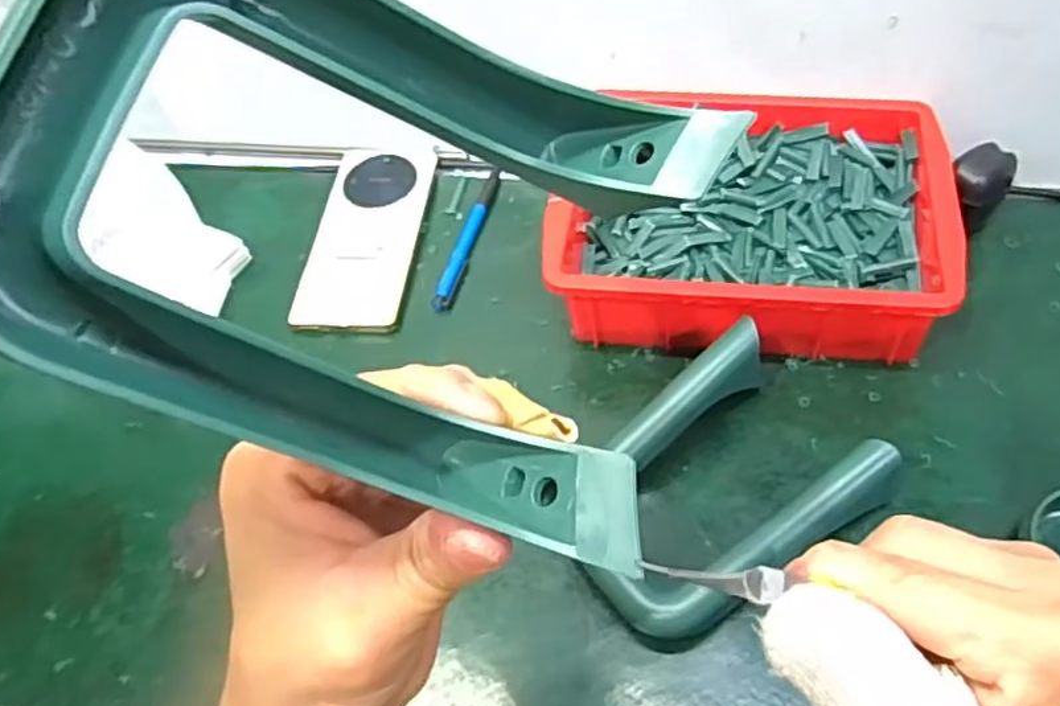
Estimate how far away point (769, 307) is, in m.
0.499
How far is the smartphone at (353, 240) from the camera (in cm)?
57.4
